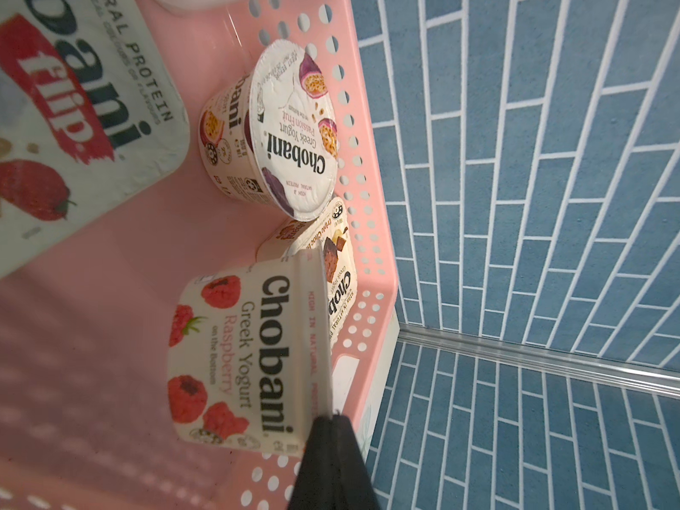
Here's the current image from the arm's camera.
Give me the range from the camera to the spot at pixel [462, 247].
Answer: 47.1 centimetres.
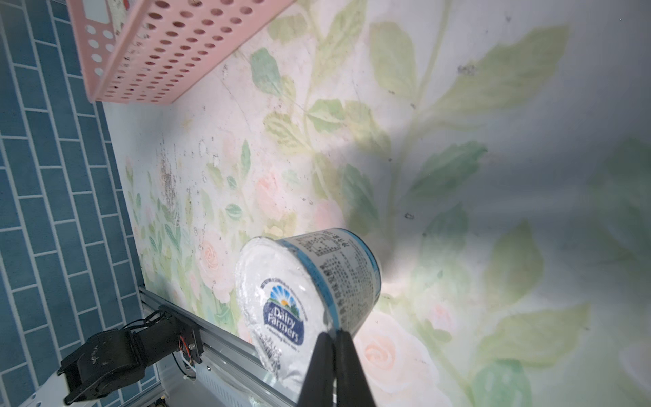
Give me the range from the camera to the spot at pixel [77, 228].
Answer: 57.4 centimetres.
